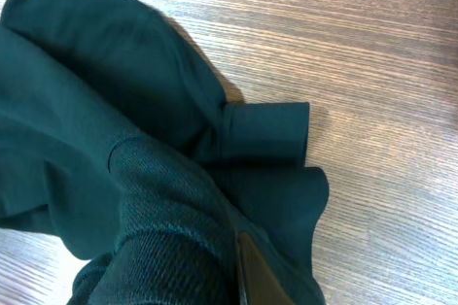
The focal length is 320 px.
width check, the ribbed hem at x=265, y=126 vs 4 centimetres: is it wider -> Yes.
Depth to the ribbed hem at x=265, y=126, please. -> Around 25.4 centimetres.
